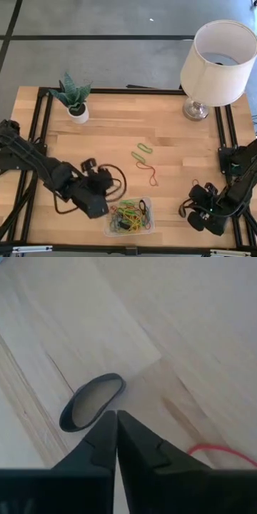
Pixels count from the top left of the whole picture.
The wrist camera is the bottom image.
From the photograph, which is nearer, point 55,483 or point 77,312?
point 55,483

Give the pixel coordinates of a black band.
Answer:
[93,402]

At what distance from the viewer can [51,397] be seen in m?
0.169

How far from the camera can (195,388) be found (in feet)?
0.517

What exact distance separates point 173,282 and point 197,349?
0.156 feet

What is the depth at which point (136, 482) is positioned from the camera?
80 mm

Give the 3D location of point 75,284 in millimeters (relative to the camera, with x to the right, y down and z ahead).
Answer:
(-40, -75, 169)

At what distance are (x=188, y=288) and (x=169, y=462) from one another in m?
0.131

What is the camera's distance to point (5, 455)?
0.567 ft

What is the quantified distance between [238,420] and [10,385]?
6.46 inches

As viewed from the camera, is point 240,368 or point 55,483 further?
point 240,368

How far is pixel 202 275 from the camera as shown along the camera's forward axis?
159 mm

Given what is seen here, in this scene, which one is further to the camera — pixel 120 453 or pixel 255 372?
pixel 255 372

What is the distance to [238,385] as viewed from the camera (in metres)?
0.155

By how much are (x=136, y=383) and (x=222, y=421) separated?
0.194 feet

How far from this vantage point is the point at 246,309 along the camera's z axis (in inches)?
6.11

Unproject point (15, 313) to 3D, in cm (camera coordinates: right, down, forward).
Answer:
(-9.0, -5.8, 17.4)

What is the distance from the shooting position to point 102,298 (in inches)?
6.53
